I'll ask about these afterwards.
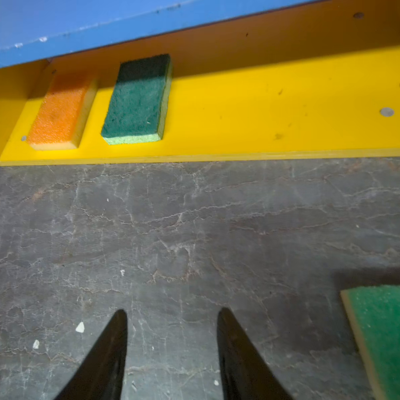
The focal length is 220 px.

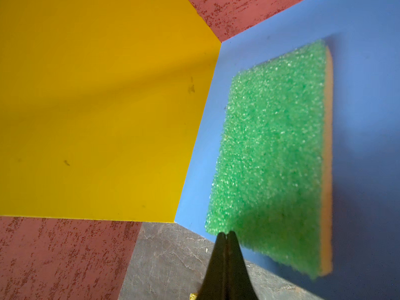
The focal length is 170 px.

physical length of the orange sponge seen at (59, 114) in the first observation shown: 112 mm
